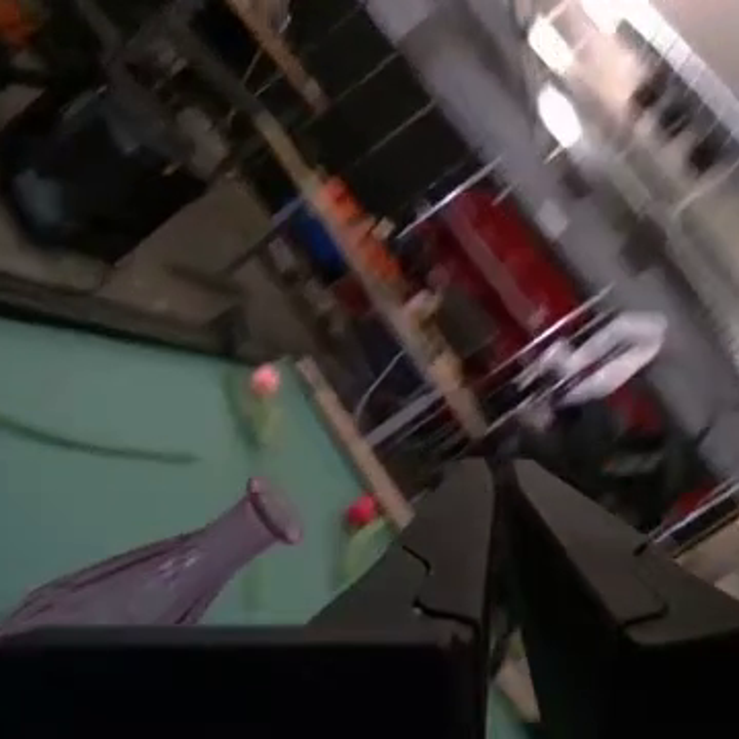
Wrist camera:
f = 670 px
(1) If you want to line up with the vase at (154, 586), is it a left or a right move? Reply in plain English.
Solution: Relative to the gripper, the vase at (154, 586) is on the left.
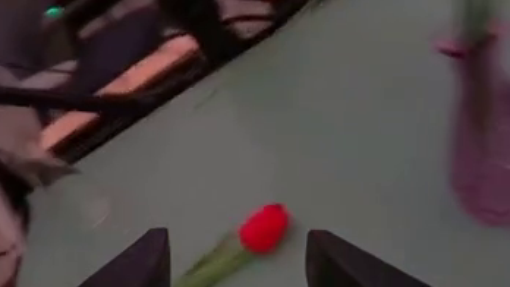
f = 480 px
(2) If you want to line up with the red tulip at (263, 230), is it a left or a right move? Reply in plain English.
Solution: Relative to the gripper, the red tulip at (263, 230) is on the right.
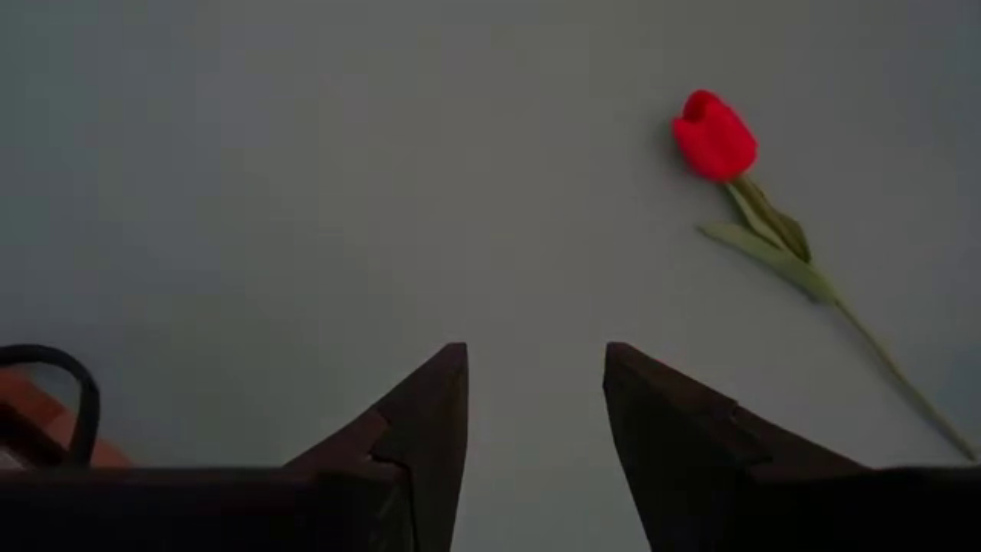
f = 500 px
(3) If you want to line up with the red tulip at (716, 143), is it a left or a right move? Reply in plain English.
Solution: Relative to the gripper, the red tulip at (716, 143) is on the right.
